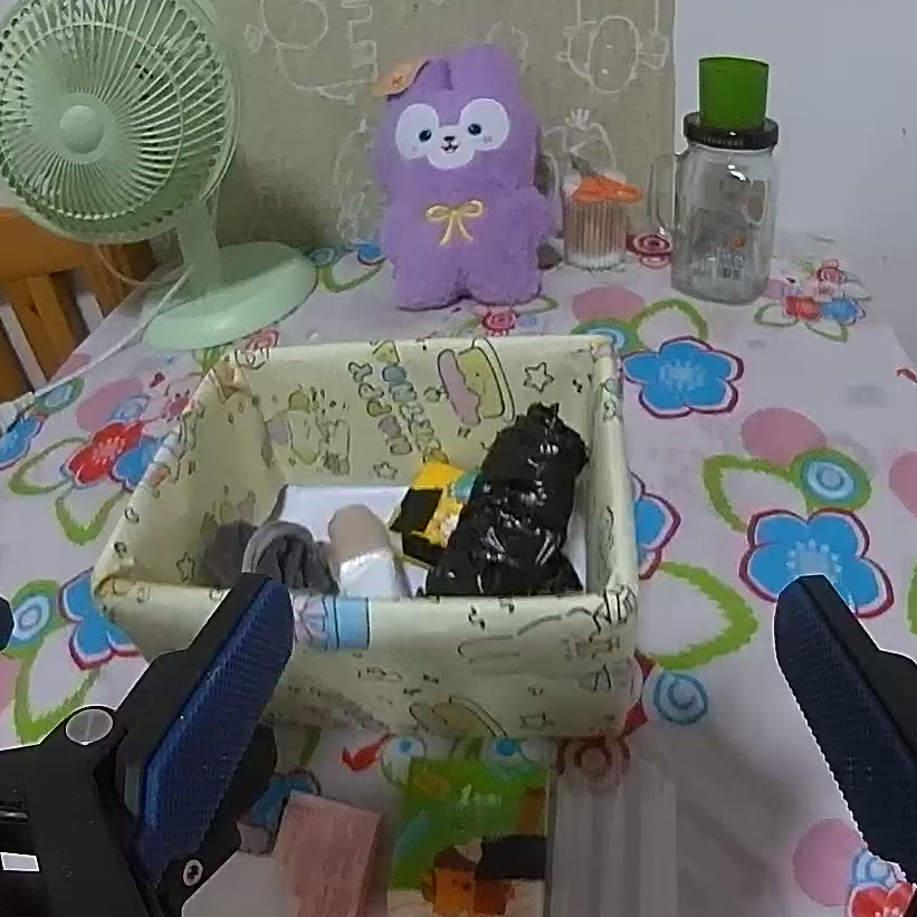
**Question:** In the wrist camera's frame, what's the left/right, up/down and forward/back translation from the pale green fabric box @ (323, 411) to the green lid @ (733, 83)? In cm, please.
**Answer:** right: 24.4, up: 22.6, forward: 9.6

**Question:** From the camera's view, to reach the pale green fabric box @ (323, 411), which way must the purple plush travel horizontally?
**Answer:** left

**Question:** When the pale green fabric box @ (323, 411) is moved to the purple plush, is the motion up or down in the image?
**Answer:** up

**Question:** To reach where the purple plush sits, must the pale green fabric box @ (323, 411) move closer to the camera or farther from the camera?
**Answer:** farther

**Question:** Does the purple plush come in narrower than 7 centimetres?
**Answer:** no

